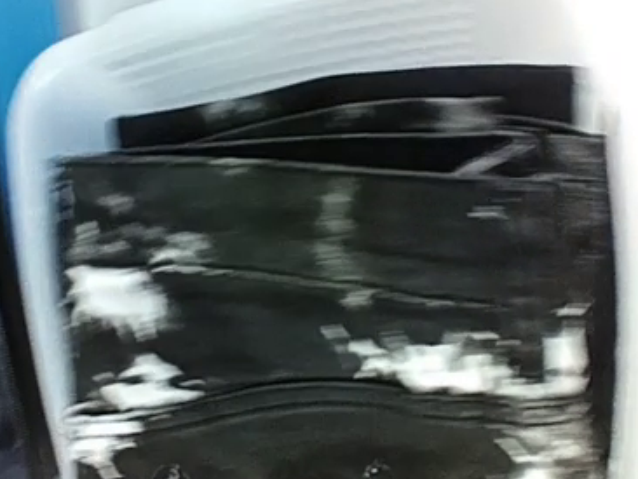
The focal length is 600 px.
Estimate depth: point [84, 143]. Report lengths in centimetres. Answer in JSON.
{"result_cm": 29.9}
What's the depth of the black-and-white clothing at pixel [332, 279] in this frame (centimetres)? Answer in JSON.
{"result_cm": 19.3}
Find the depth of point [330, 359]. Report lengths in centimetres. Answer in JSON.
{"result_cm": 19.8}
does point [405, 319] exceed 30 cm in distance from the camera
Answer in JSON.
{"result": false}
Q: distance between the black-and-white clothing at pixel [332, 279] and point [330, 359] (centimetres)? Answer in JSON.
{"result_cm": 2.8}
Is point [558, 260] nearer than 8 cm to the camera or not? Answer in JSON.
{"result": false}
